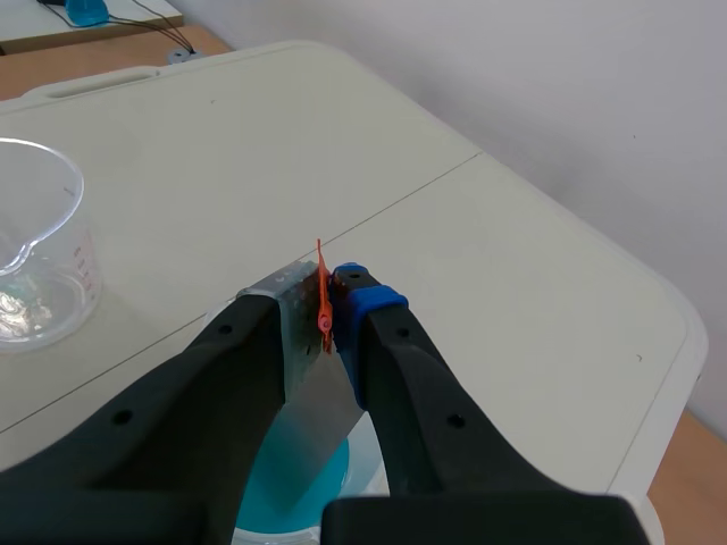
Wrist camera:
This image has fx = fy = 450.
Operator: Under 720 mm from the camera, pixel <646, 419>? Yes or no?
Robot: yes
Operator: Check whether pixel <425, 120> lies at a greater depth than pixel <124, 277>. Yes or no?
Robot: yes
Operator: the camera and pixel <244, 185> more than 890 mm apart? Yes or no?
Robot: no
